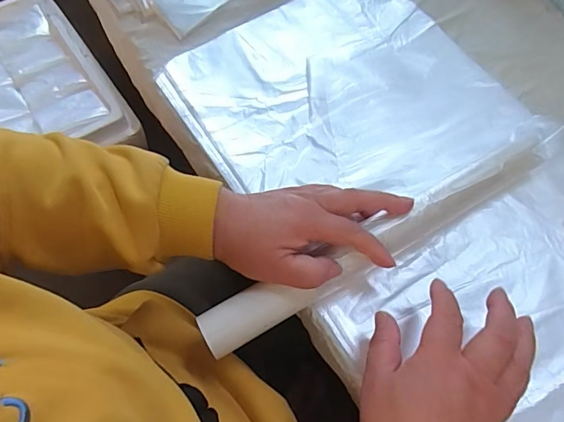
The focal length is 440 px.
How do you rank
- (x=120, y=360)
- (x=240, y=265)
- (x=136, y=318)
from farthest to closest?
1. (x=136, y=318)
2. (x=240, y=265)
3. (x=120, y=360)

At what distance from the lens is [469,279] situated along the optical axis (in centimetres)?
39.5

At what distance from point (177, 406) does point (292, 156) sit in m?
0.26

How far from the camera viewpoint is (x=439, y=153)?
449 millimetres

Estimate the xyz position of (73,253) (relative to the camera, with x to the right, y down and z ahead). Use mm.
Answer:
(-174, 36, 362)

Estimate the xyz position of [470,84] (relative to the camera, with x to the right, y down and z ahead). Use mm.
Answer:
(207, -139, 489)

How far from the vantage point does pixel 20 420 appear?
195 mm

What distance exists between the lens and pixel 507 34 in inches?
20.40

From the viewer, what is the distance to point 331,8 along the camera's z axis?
543 millimetres

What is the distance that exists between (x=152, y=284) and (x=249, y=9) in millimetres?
352

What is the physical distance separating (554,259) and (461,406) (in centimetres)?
19.9

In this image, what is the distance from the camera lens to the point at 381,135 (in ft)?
1.52

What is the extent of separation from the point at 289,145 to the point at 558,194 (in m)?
0.26

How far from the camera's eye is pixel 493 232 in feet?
1.36

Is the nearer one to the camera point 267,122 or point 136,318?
point 136,318

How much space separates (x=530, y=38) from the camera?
51.4 centimetres

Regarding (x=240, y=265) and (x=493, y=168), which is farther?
(x=493, y=168)

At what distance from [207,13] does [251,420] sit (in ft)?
1.51

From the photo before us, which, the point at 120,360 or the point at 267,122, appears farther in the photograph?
the point at 267,122

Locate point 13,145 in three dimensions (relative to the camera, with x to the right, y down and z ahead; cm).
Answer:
(-20.5, -5.0, 33.5)

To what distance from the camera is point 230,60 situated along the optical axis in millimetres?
519

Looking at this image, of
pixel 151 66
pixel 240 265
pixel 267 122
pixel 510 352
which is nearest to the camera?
pixel 510 352

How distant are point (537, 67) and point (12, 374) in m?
0.56
